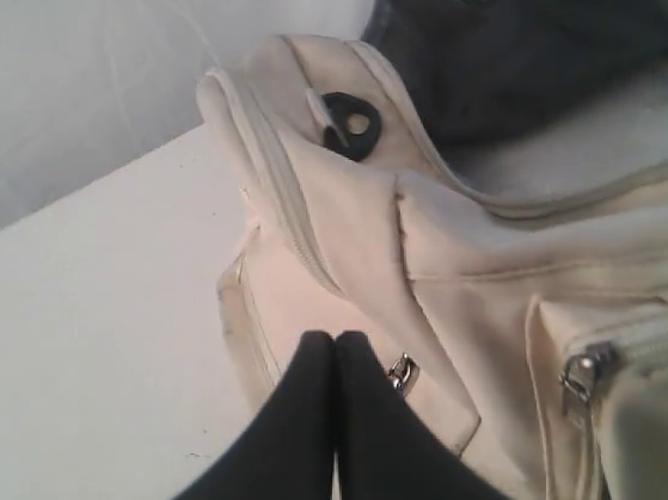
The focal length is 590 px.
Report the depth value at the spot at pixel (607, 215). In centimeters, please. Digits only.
19.9
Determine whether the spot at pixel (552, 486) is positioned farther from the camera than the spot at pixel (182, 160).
Nope
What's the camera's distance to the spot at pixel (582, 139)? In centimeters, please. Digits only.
38.3
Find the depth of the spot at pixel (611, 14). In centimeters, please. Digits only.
40.6
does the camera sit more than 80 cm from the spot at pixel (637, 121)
Nope
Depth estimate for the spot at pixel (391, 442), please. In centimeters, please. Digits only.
7.9
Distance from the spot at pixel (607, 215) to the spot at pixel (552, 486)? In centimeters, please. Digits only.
10.2
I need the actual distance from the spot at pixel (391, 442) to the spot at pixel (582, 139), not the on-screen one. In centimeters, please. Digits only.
35.5
